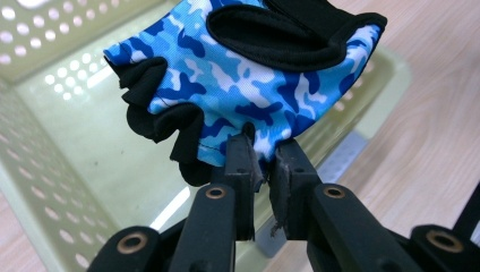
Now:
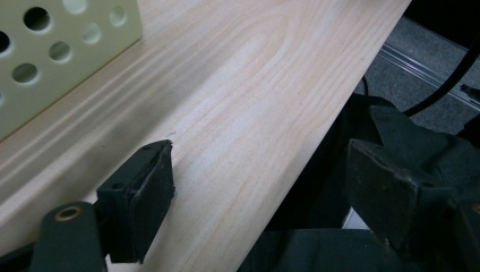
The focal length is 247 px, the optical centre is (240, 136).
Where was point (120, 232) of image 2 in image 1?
on the gripper
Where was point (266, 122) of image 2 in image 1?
[425, 194]
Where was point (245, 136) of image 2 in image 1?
[413, 202]
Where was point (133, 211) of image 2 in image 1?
on the gripper
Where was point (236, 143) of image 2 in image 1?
[408, 206]
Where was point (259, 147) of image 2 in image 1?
[423, 210]
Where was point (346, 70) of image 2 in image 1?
[477, 158]
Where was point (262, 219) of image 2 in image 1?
hidden
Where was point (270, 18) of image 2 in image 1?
[416, 115]
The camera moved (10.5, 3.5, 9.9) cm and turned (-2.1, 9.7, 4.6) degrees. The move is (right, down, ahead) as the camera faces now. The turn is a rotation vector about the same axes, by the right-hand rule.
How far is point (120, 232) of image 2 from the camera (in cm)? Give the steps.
In image 1: it moves with the camera, so can't triangulate
Depth ≈ 6.2 cm
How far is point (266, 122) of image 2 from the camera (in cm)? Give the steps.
In image 1: (425, 194)
Lens distortion: small
Corrected for the turn = (425, 194) rotated by (2.1, -9.7, -4.6) degrees = (369, 167)
Disparity in x = 369 − 266 = 103 px
Pixels from centre = 369 − 240 = 129 px
Depth = (focal length × move right − pixels from centre × move ahead) ÷ disparity = (247 × 10.5 − 129 × 9.9) ÷ 103 = (2593.5 − 1277.1) ÷ 103 = 1316.4 ÷ 103 = 12.8 cm
